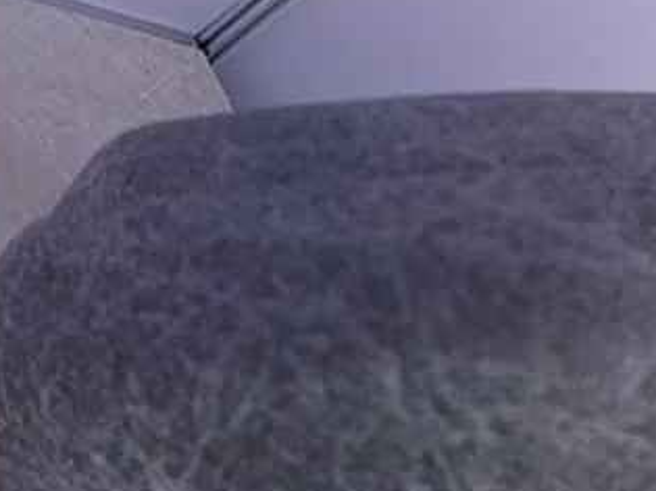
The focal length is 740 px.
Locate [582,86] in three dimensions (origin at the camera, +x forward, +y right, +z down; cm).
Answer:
(70.7, 25.4, -16.6)

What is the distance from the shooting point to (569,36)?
709 mm

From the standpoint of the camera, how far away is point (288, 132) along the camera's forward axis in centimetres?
5.2

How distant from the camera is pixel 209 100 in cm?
76.5

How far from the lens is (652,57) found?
672 millimetres

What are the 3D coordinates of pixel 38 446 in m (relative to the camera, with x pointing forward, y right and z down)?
(0.048, -0.021, 0.014)

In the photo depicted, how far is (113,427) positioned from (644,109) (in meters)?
0.04

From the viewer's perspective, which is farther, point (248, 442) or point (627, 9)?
point (627, 9)

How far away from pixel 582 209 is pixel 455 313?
0.01 m

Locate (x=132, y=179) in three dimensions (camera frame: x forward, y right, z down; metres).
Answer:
(0.052, -0.014, -0.005)

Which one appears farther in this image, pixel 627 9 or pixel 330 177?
pixel 627 9

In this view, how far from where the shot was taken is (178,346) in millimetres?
44

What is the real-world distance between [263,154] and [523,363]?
0.075 feet

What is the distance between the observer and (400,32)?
31.13 inches

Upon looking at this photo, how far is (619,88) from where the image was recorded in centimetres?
69.0

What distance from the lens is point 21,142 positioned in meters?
0.49

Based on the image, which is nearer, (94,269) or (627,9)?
(94,269)

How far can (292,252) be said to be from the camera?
4.5 centimetres

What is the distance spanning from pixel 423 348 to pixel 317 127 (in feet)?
0.06
